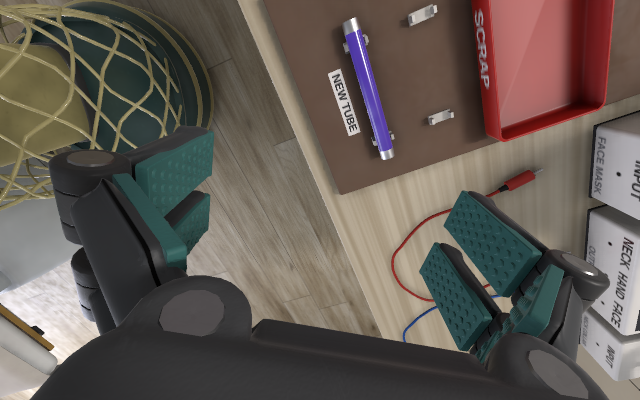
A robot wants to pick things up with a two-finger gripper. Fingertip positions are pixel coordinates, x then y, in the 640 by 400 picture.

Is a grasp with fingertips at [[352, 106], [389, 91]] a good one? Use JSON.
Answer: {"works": true}

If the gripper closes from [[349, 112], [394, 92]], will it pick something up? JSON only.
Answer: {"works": true}

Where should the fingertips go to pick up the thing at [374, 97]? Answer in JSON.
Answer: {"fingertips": [[352, 101], [386, 88]]}

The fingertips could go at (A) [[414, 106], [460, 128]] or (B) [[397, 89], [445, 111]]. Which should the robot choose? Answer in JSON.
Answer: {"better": "A", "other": "finger_hits_object"}

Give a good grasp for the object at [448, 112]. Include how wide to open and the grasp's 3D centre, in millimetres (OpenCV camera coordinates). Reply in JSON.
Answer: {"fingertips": [[413, 126], [465, 106]], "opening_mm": 56, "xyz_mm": [131, -92, 295]}

